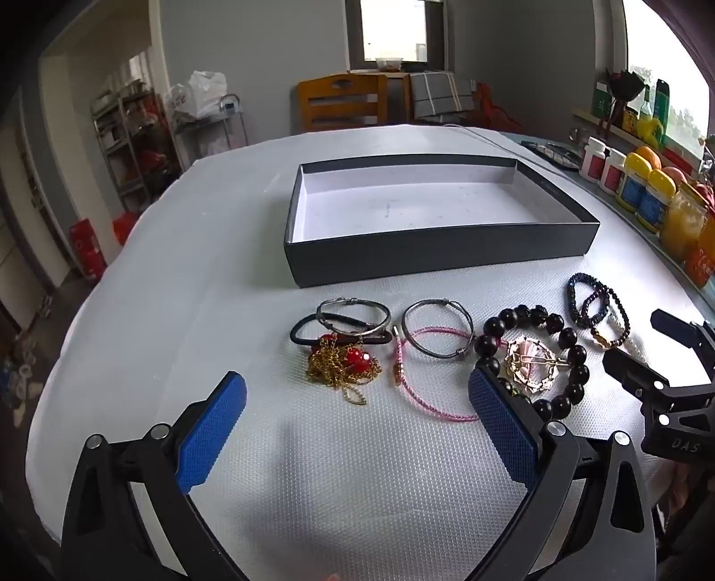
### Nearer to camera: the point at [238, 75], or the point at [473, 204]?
the point at [473, 204]

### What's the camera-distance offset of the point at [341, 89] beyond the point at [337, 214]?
roughly 72.5 cm

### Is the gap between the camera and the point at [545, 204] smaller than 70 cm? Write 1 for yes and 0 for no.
1

